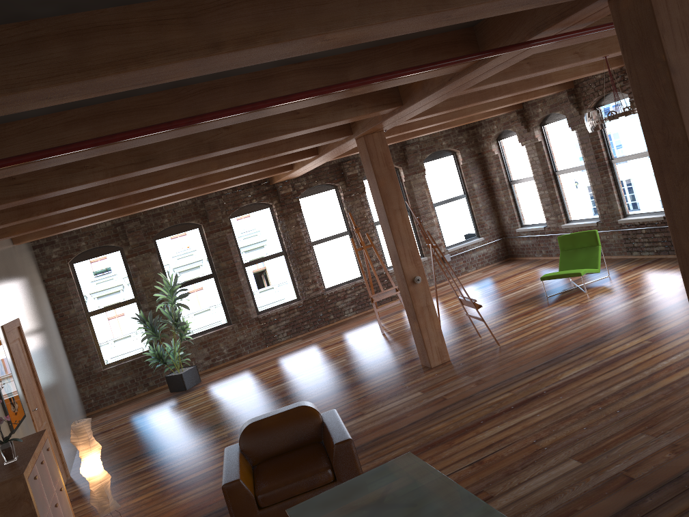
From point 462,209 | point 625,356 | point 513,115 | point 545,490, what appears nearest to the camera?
point 545,490

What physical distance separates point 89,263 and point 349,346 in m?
5.03

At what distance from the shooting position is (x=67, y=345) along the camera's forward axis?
1080 centimetres

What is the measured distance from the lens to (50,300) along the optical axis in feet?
35.1

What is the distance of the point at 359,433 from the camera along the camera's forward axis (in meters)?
6.40

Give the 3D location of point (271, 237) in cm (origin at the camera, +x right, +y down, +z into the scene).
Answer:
(-148, -43, 1222)

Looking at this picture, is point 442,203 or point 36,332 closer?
point 36,332

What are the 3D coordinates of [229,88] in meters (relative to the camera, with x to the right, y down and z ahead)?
(-0.78, -1.15, 4.04)

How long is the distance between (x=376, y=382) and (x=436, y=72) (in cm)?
446

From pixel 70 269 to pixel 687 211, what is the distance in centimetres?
1009

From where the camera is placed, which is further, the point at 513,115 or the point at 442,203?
the point at 442,203

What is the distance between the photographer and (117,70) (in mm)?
2425

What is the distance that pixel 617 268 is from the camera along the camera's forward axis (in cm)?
1006

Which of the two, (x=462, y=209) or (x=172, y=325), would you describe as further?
(x=462, y=209)

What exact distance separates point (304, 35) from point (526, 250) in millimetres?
11358

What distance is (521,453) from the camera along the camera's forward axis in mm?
4982

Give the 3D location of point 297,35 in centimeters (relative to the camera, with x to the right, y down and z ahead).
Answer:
(-21, -100, 268)

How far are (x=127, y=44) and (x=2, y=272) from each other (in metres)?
6.18

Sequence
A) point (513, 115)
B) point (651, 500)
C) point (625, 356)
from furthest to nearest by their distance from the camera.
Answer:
point (513, 115), point (625, 356), point (651, 500)

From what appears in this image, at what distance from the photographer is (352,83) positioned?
11.9ft

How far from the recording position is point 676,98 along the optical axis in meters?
3.43

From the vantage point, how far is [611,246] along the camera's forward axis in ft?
35.7

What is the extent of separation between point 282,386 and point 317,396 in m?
1.14
